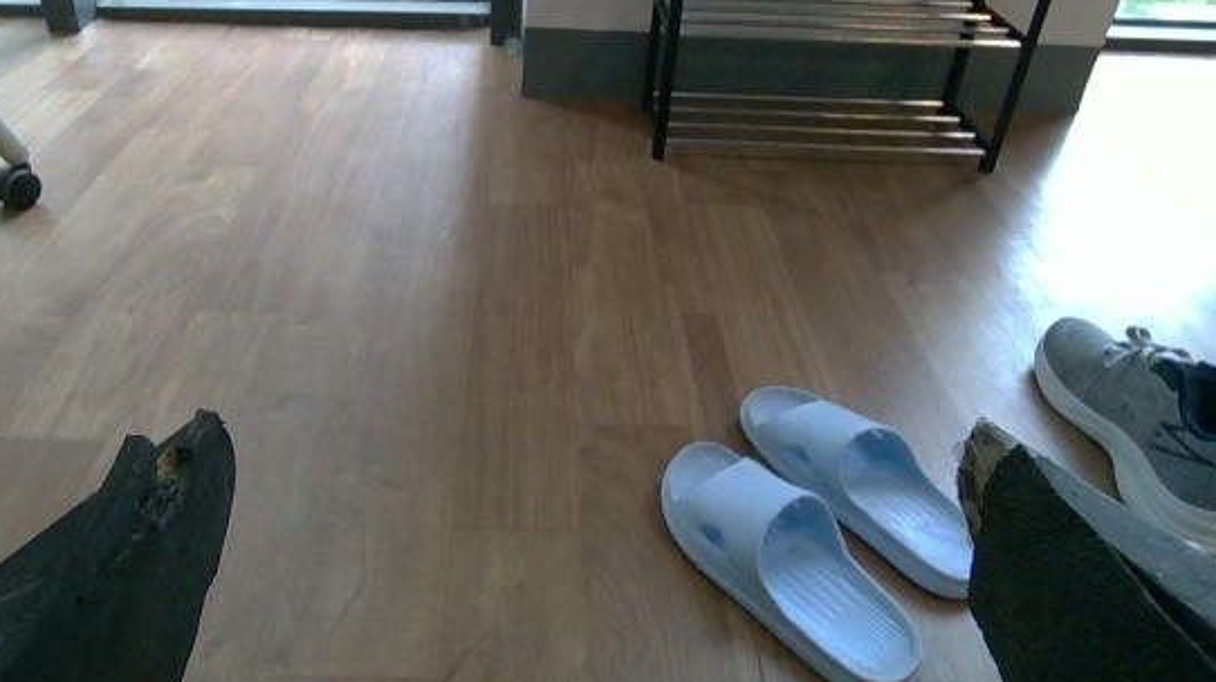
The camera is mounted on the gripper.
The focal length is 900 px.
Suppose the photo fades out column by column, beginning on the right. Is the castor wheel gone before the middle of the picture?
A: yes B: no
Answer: B
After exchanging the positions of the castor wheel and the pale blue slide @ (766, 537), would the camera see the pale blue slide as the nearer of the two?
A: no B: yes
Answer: A
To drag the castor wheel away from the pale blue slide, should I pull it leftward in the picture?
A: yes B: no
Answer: A
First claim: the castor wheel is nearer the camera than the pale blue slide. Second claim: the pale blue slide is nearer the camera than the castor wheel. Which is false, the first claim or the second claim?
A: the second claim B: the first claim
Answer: B
